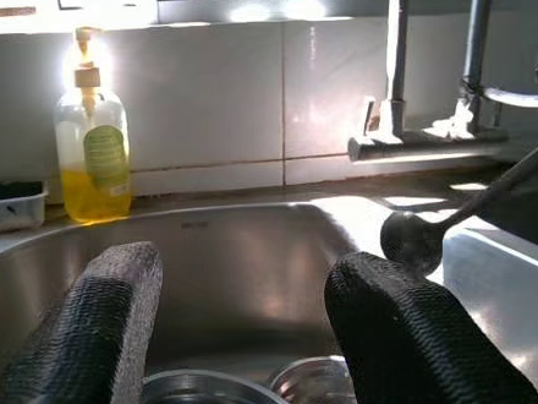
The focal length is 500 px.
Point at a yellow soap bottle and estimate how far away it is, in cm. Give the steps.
Pixel: (92, 140)
Edge pixels: (83, 27), (98, 220)
Apparent size = √((98 - 83)² + (220 - 27)²) = 194 px
True size ≈ 18.7 cm
Depth = focal length · true size / apparent size = 500 · 18.7 / 194 = 48.2 cm
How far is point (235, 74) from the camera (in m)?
0.551
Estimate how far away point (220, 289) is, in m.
0.543
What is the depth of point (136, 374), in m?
0.075
